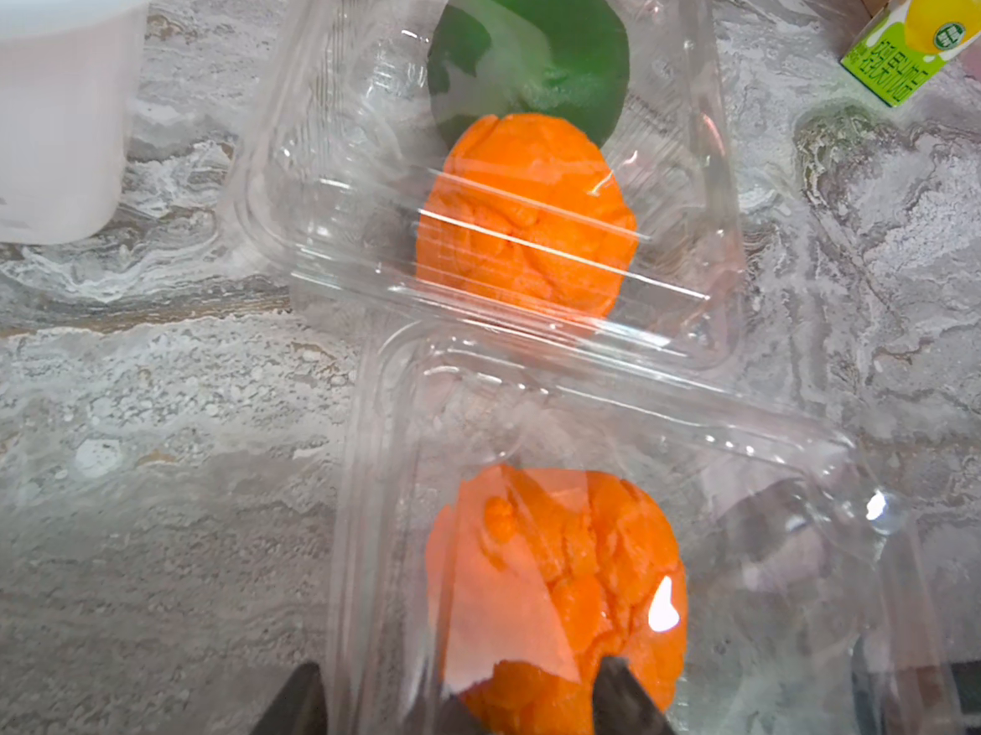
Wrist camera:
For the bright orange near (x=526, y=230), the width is 7 centimetres.
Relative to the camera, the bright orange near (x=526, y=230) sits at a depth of 17 centimetres.
